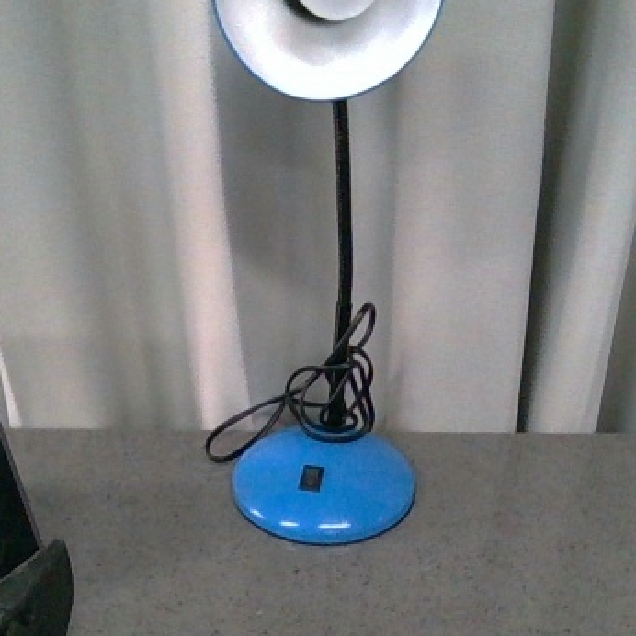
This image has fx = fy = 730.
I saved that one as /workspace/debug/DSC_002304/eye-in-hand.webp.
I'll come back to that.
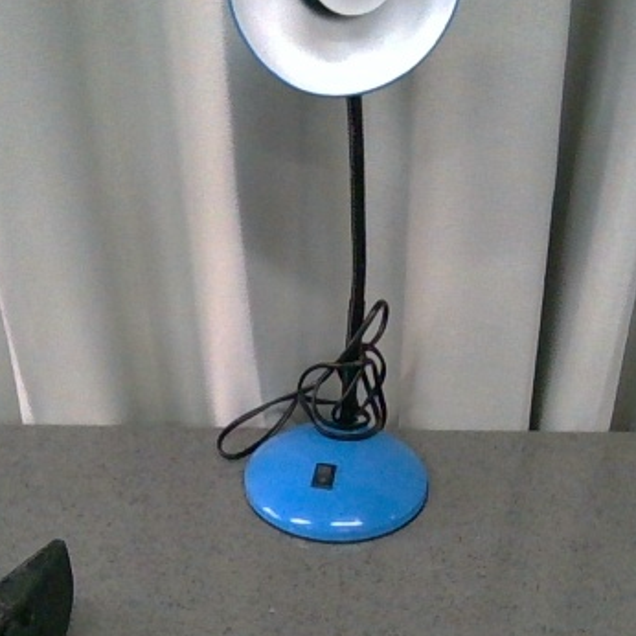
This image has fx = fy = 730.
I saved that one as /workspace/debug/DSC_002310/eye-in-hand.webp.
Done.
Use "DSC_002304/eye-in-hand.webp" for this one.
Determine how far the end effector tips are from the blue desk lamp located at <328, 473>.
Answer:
43.1 cm
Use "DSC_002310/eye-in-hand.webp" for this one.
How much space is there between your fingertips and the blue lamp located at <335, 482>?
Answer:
42.4 cm
